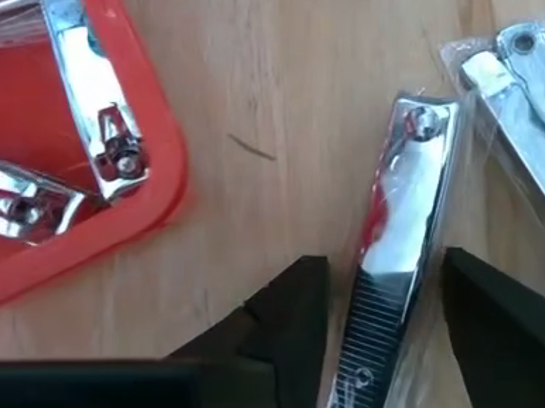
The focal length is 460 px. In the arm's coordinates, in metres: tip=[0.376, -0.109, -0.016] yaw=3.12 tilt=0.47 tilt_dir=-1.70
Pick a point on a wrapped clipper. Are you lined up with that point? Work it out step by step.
Wrapped clipper: pixel (401, 210)
Where the gripper would land: (383, 265)
Error right in the image: about 0.001 m
Error up in the image: about 0.012 m
Image right, in the arm's axes = (cos(yaw), sin(yaw)) = (cos(3.12), sin(3.12)) = (-1.000, 0.022)
Image up, in the arm's axes = (-sin(yaw), cos(yaw)) = (-0.022, -1.000)
Move = error right * image right + error up * image up = 0.001 * (-1.000, 0.022) + 0.012 * (-0.022, -1.000) = (-0.001, -0.012) m
New position = tip + move = (0.376, -0.109) + (-0.001, -0.012) = (0.375, -0.121) m
Length of the move = sqrt((-0.001)^2 + (-0.012)^2) = 0.012 m
Lined up (within 0.02 m)? 0.012 < 0.02, so yes
